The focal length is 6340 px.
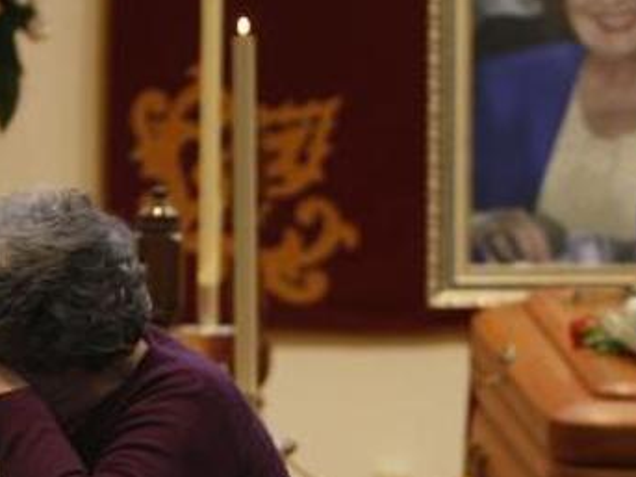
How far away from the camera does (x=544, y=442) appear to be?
1102 cm

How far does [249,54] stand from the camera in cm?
916

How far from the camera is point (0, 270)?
695 centimetres

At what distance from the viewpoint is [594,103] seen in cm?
1666

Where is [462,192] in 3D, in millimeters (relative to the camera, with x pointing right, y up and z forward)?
(380, 122, 16663)

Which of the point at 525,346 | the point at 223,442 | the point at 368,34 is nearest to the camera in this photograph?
the point at 223,442

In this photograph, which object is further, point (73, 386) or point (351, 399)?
point (351, 399)

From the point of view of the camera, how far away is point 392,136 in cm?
1667

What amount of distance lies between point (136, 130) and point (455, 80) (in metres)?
0.85

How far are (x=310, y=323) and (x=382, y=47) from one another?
0.76 metres

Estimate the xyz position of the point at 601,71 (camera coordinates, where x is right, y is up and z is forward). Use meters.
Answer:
(0.74, 0.44, 16.65)

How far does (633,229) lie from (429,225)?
21.1 inches

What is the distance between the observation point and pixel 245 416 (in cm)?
721

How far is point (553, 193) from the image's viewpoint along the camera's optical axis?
16674 millimetres

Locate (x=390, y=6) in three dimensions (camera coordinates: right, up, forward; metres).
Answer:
(0.19, 0.61, 16.61)

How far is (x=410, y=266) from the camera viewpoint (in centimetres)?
1666

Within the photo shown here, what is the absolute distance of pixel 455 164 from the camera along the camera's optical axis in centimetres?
1666

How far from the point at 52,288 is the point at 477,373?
593 centimetres

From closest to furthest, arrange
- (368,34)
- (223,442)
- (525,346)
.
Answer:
(223,442)
(525,346)
(368,34)

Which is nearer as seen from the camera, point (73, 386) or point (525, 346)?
point (73, 386)

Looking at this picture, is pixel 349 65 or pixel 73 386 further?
pixel 349 65

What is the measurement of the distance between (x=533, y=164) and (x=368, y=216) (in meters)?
0.46

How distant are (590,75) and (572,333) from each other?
4752 millimetres
